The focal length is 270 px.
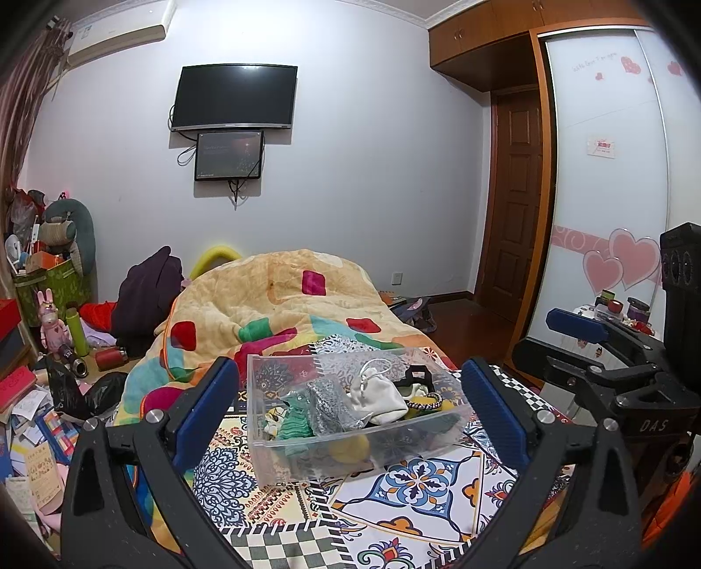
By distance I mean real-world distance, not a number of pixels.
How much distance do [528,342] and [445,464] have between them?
0.229 m

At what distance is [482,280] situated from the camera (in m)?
2.289

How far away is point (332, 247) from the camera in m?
1.805

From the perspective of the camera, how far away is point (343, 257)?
73.20 inches

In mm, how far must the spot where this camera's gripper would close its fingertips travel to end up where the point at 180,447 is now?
90

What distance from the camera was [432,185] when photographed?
194.7cm

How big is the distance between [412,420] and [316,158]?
163.1 centimetres

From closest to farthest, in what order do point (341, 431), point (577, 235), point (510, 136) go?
1. point (341, 431)
2. point (577, 235)
3. point (510, 136)

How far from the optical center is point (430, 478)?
0.232m

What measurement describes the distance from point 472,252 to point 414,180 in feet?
3.137

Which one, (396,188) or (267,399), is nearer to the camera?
(267,399)

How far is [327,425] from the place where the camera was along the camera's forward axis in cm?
22.6

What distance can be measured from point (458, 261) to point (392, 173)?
1.030m

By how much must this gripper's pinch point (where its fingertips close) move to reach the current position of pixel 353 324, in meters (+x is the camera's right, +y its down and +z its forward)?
(0.006, 0.085, 0.641)

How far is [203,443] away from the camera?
0.072 meters

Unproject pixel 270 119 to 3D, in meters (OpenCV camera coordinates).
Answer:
(-0.469, -0.951, 1.307)

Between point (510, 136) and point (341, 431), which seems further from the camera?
point (510, 136)

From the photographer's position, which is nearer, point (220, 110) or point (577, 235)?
point (577, 235)

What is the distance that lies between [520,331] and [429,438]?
1.317 meters

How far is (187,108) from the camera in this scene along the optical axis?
108.5 cm

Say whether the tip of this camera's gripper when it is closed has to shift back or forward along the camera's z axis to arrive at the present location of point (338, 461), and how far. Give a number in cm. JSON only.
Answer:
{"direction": "forward", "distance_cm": 9.3}

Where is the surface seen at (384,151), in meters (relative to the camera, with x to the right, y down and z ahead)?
(0.234, -0.915, 1.714)

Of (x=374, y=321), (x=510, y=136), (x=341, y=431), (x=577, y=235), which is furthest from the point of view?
(x=510, y=136)

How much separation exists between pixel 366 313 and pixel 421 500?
68.2 cm

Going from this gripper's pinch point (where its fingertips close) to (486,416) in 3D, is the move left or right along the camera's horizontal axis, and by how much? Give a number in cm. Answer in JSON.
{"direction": "right", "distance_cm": 5.0}

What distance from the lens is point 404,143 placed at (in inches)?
68.73

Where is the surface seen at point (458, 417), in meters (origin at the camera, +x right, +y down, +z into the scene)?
(0.122, 0.154, 0.264)
